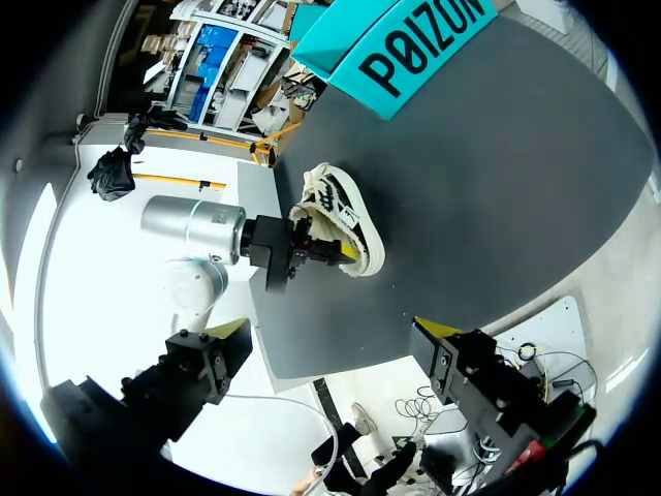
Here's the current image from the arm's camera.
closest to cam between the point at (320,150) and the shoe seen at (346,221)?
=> The shoe seen at (346,221).
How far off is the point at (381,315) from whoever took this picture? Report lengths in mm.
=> Around 364 millimeters.
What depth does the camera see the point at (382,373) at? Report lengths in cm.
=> Around 120.6 centimeters.
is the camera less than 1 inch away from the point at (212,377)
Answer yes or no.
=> No.
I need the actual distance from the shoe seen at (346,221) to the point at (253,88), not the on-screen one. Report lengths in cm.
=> Around 215.1 centimeters.
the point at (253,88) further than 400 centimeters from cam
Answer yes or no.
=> No.
